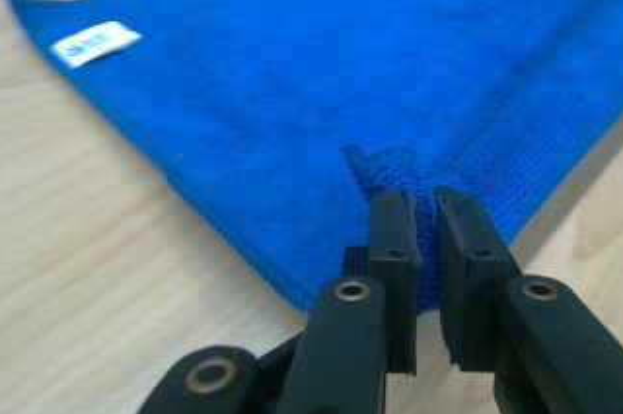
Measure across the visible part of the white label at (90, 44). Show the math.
True size: about 3.3 cm
Edges: (60, 57), (126, 29)
Size in the image = sqrt((126 - 60)^2 + (57 - 29)^2) = 72 px
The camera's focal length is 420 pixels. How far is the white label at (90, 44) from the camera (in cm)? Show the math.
Depth = focal length * true size / size in the image = 420 * 3.3 / 72 = 19.2 cm
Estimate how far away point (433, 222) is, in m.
0.104
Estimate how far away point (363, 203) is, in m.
0.164
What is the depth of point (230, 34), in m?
0.216
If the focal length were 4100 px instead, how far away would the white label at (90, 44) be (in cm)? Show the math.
Depth = focal length * true size / size in the image = 4100 * 3.3 / 72 = 187.9 cm
